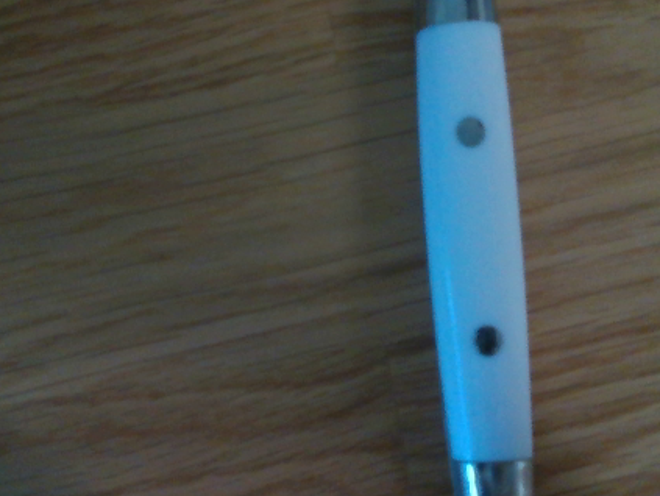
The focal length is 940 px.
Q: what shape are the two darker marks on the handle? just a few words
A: small and round
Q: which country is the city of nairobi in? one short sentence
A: nairobi is in kenya.
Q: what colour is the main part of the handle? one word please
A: white
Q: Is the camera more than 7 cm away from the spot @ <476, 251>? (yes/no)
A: yes
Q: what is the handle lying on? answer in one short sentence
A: the handle is lying on a wooden surface.
